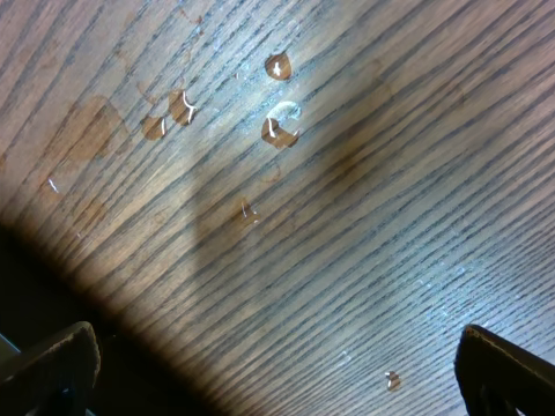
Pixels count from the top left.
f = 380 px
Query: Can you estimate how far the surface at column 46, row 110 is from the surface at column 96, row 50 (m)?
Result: approx 0.033 meters
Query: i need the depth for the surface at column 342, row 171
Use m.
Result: About 0.141 meters.
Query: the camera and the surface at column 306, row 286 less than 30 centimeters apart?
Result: Yes
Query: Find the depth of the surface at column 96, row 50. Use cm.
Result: About 13.8 centimeters from the camera.
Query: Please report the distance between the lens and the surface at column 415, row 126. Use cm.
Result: Roughly 13.4 centimeters.
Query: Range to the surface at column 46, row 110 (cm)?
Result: 14.7 centimeters.
